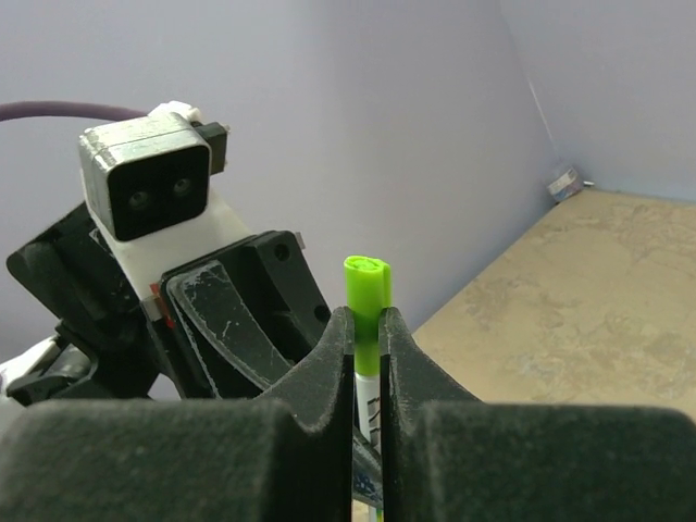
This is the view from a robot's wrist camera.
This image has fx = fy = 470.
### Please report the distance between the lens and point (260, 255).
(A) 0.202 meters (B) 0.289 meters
(A) 0.202 meters

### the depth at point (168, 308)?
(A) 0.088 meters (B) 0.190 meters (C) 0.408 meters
(B) 0.190 meters

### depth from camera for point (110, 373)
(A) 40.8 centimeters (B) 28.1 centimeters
(B) 28.1 centimeters

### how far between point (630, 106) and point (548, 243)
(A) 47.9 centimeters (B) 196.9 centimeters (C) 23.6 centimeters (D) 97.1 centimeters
(C) 23.6 centimeters

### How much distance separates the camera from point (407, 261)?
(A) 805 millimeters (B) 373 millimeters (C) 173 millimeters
(A) 805 millimeters

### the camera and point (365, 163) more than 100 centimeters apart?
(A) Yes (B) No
(B) No

